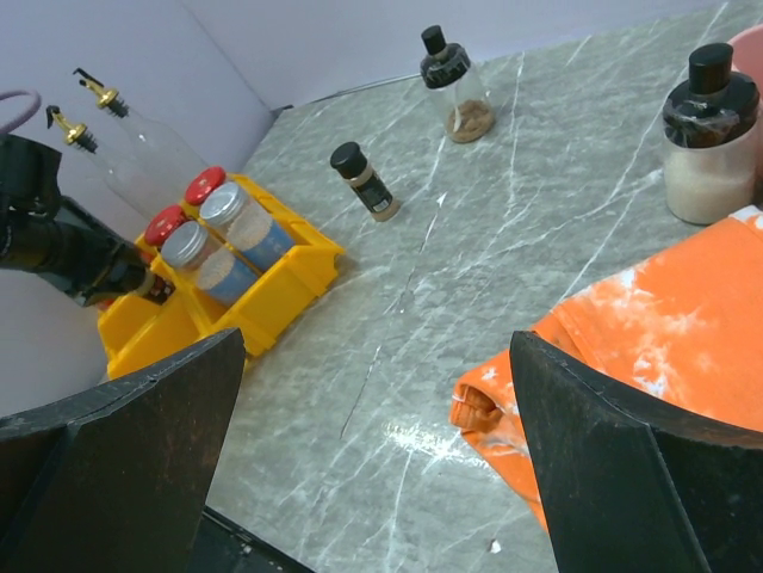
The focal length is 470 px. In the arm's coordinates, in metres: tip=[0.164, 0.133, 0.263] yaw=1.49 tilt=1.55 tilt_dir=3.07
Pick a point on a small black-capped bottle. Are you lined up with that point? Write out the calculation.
Small black-capped bottle: at (348, 160)
Spot straight below the gripper: (565, 512)
Gap right in the picture ≈ -0.142 m
Gap up in the picture ≈ 0.371 m
Picture right, in the arm's axes = (cos(yaw), sin(yaw)) = (cos(1.49), sin(1.49)) = (0.081, 0.997)
Picture up, in the arm's axes = (-sin(yaw), cos(yaw)) = (-0.997, 0.081)
Move = gap right × picture right + gap up × picture up = -0.142 × (0.081, 0.997) + 0.371 × (-0.997, 0.081) = (-0.381, -0.112) m
Target = tip + move = (0.164, 0.133) + (-0.381, -0.112) = (-0.217, 0.021) m
Distance to move = √((-0.381)² + (-0.112)²) = 0.397 m
Lined up (within 0.02 m)? 0.397 ≥ 0.02, so no
